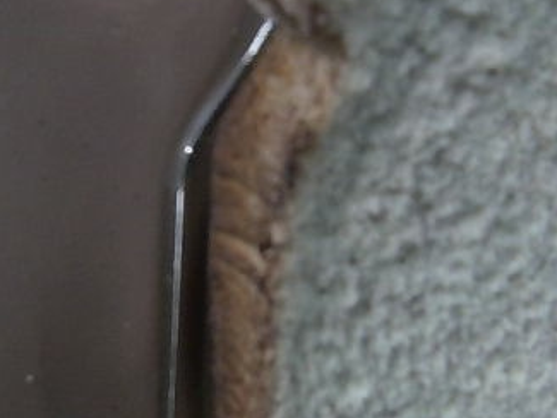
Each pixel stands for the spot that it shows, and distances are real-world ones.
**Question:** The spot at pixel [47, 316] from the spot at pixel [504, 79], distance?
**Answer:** 7.5 centimeters

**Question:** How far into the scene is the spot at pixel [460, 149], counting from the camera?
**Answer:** 10.9 centimeters

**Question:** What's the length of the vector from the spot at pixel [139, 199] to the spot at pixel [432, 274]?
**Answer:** 4.5 centimeters

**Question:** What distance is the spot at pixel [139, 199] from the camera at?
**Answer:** 12.1 centimeters

